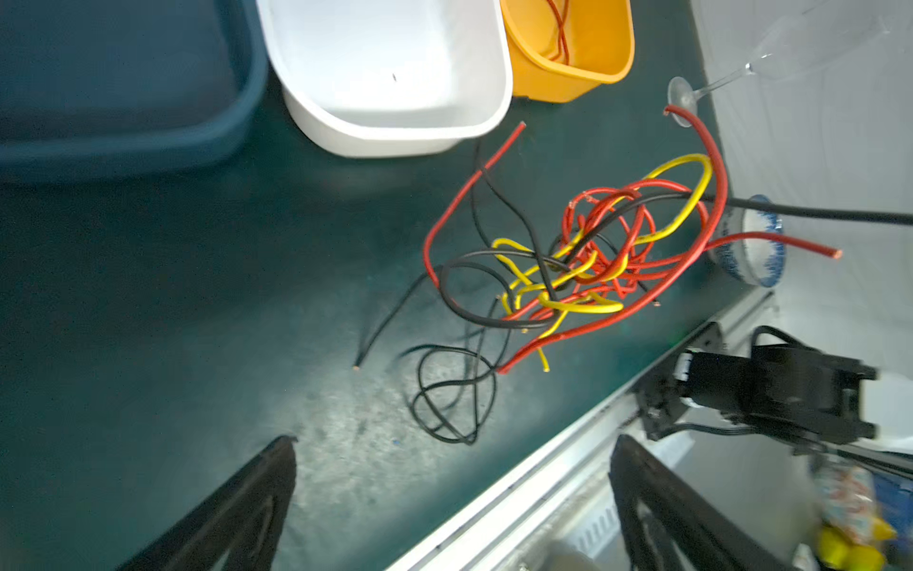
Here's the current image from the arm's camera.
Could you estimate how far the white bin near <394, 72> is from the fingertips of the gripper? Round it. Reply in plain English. roughly 27 cm
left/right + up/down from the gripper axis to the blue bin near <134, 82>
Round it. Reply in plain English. The gripper should go 18 cm to the left and 10 cm up.
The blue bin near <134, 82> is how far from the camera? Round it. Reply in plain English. 19 cm from the camera.
